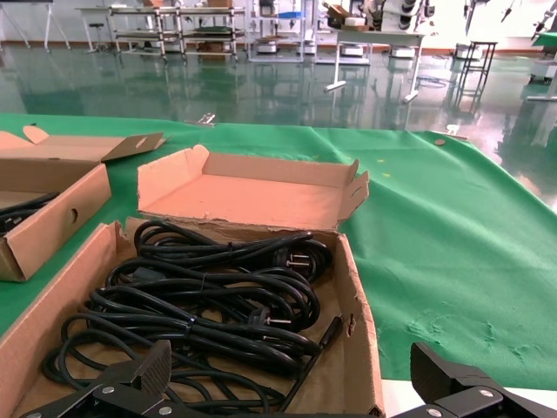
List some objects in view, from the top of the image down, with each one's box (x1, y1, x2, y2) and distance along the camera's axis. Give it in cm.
- metal shelf rack: [245, 0, 307, 63], 501.5 cm
- metal shelf rack: [312, 0, 372, 65], 466.0 cm
- metal shelf rack: [109, 6, 245, 62], 531.8 cm
- white folding table: [325, 30, 426, 103], 319.8 cm
- open cardboard box: [0, 126, 164, 281], 46.7 cm
- open cardboard box: [0, 145, 385, 418], 45.5 cm
- black power cable: [0, 192, 59, 236], 40.2 cm
- black power cable: [43, 221, 332, 415], 29.0 cm

